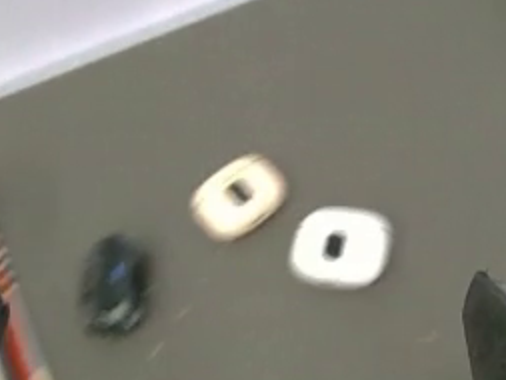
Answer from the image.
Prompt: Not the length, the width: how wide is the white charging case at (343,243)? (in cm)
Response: 5.5 cm, roughly.

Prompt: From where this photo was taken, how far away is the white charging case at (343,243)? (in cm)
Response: It's about 44.5 cm away.

